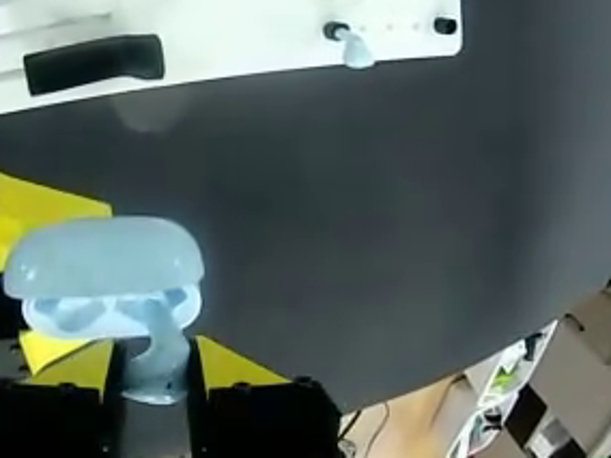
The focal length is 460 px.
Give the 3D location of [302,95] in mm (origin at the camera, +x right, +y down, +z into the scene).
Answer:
(0, -77, 258)

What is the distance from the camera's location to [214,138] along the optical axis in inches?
9.84

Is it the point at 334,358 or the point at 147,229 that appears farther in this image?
the point at 334,358

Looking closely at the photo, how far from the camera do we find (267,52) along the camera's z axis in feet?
0.765

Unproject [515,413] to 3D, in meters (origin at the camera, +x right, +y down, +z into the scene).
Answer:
(1.040, 0.862, 1.862)

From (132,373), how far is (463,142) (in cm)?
29.3

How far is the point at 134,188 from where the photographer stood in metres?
0.245

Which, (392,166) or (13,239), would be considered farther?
(392,166)

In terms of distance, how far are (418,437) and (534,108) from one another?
6.108ft

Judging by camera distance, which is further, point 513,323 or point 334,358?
point 513,323

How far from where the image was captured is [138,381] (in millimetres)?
93

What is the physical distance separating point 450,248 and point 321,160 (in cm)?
15.2

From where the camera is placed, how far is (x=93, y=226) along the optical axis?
0.095m

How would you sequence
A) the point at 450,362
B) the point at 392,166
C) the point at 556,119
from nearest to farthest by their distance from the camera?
the point at 392,166 → the point at 556,119 → the point at 450,362

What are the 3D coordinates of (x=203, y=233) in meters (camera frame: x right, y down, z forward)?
(-0.063, 0.003, 0.276)

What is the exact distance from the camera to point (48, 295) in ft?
0.290

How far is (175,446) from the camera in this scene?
1.195 ft

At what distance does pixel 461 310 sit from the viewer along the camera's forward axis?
1.355ft

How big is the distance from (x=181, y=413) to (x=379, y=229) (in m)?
0.214

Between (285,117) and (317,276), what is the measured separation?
0.119 m

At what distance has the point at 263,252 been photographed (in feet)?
0.979

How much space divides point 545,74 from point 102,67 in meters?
0.338

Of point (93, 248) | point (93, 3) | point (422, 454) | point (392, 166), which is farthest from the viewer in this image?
point (422, 454)
